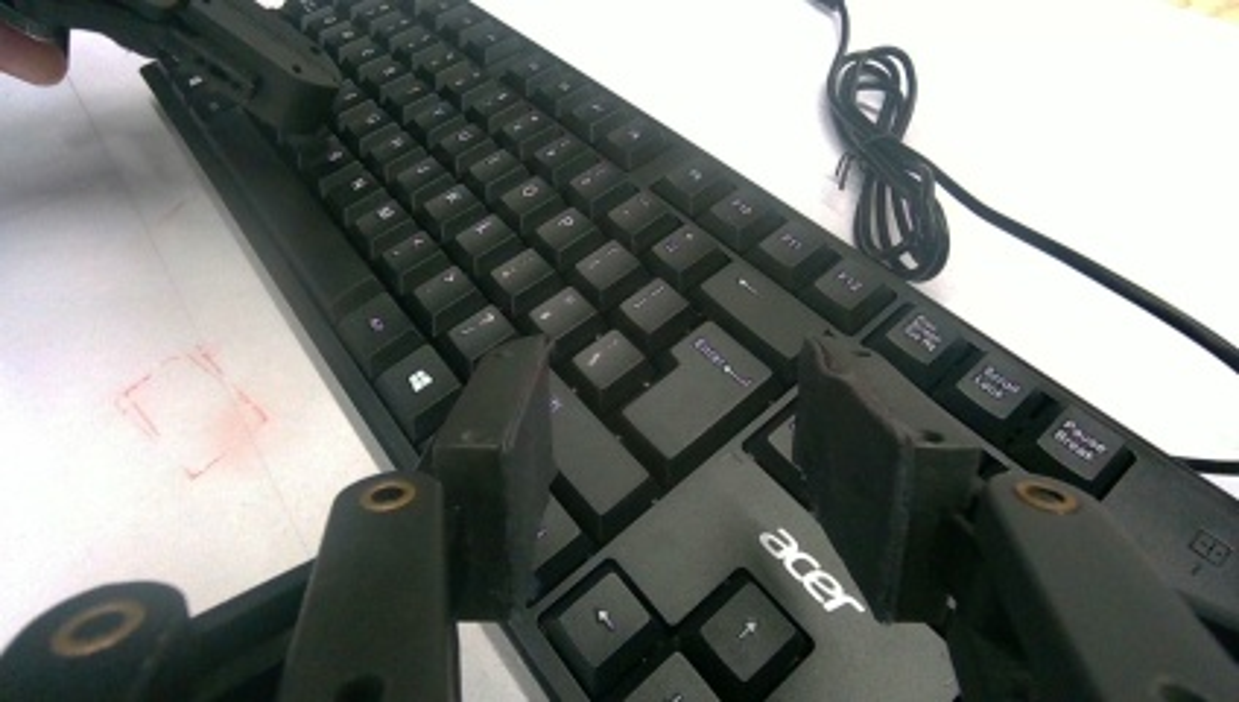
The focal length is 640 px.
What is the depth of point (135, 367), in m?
0.19
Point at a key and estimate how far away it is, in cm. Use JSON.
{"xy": [717, 387], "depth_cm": 14.7}
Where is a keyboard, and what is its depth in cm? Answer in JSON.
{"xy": [498, 209], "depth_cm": 19.2}
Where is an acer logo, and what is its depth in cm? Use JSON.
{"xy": [781, 545], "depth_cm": 12.9}
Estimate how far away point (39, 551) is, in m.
0.16
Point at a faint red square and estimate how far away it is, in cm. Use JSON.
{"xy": [188, 408], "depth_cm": 18.0}
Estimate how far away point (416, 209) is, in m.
0.20
